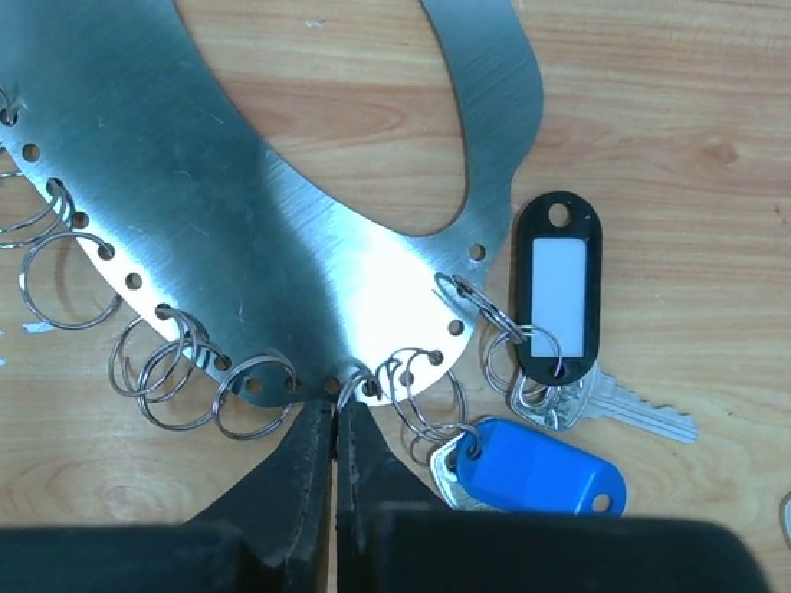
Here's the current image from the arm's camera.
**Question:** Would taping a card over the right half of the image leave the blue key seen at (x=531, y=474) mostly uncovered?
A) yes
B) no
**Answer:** B

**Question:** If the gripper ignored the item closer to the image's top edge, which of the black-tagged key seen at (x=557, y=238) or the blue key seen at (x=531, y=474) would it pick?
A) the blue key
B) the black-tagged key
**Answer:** A

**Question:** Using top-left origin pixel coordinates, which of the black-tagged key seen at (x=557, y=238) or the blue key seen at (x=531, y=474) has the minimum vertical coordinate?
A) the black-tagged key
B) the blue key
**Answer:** A

